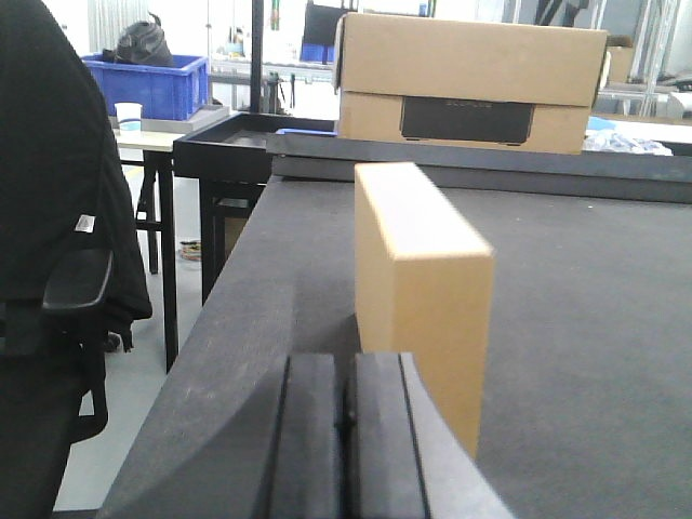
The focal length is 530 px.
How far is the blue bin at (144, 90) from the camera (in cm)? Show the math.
Real size ~ 15.5 cm
Opposite edges: (144, 117), (145, 66)
Size in the image = sqrt((145 - 144)**2 + (117 - 66)**2) = 51 px
Distance = focal length * real size / size in the image = 530 * 15.5 / 51 = 161.1 cm
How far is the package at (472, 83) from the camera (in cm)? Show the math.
Real size ~ 48.6 cm
Opposite edges: (334, 74), (596, 92)
Size in the image = sqrt((596 - 334)**2 + (92 - 74)**2) = 263 px
Distance = focal length * real size / size in the image = 530 * 48.6 / 263 = 97.9 cm
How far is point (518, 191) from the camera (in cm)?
103.2
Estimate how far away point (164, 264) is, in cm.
161.6
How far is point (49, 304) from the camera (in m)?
0.764
